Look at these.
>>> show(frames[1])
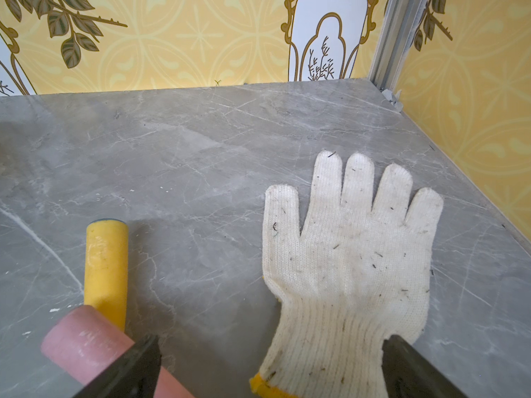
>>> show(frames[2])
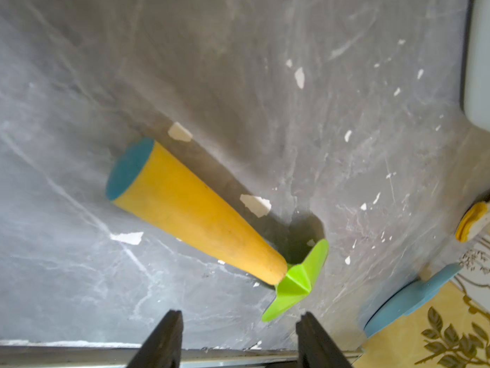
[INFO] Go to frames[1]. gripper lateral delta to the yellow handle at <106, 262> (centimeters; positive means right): -10.2
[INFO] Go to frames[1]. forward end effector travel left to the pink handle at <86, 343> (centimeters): 1.2
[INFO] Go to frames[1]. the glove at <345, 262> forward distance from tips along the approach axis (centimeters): 8.5
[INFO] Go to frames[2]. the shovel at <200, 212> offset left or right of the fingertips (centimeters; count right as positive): -1.3
